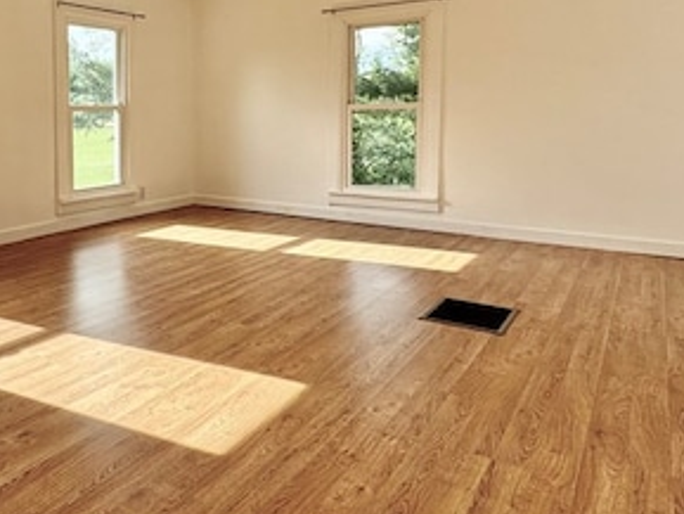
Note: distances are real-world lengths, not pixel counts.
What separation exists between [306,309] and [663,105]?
319 centimetres

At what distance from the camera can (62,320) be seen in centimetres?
331

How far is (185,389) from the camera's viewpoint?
104 inches

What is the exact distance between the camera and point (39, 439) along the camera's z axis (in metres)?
2.16

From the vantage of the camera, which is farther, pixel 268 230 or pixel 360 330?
pixel 268 230

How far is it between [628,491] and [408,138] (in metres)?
4.26

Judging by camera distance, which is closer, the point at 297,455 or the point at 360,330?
the point at 297,455

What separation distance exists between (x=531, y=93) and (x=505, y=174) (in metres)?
0.68

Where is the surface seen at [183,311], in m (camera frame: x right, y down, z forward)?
(-0.89, 0.30, 3.60)

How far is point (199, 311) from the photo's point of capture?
362 cm

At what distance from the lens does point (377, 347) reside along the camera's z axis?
3.27 m

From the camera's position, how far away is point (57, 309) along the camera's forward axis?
3.48 metres

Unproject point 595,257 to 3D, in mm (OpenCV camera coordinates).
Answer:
(1754, -52, 5394)

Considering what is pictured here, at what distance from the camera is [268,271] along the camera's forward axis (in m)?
4.55

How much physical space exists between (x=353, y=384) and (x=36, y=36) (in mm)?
4028

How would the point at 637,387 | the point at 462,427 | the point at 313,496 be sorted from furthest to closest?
the point at 637,387 → the point at 462,427 → the point at 313,496

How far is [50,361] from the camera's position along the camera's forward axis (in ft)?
9.19

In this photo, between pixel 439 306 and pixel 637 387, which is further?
pixel 439 306

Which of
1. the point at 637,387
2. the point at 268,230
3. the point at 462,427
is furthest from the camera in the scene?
the point at 268,230

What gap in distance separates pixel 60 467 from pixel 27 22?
4154 mm

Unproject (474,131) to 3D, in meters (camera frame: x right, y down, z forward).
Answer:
(1.05, -1.09, 5.82)

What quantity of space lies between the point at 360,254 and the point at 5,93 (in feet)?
10.1

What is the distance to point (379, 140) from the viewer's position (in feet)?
20.6
